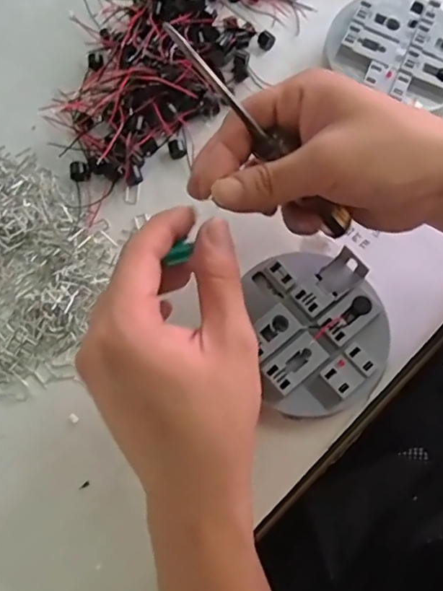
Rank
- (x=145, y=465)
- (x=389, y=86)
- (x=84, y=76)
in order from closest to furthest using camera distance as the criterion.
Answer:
(x=145, y=465)
(x=389, y=86)
(x=84, y=76)

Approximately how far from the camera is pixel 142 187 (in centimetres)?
37.4

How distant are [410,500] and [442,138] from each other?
27.9cm

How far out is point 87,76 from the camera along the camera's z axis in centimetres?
39.2

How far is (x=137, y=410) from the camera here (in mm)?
225

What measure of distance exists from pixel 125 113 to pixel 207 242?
0.162 meters

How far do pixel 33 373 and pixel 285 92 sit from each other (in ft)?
0.730

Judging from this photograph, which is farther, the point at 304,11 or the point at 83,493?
the point at 304,11

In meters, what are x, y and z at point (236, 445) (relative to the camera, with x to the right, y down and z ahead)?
(0.006, 0.064, 0.226)

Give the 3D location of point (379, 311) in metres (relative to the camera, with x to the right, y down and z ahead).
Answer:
(0.099, 0.010, 0.325)

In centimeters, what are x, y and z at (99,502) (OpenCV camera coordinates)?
(-7.0, 12.0, 31.1)

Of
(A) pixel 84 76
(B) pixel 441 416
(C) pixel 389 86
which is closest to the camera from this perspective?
(C) pixel 389 86

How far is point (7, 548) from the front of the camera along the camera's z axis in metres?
0.303

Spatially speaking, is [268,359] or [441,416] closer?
[268,359]

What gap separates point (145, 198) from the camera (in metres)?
0.372

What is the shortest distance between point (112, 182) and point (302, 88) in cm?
16.5

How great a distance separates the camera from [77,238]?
355mm

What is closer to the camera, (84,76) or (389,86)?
(389,86)

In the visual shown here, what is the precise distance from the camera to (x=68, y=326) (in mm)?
339

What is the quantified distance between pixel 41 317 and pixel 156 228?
0.122m

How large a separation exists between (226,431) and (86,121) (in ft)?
0.842

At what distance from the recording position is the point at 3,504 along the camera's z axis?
31.0 centimetres

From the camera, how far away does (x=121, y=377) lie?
0.224 m
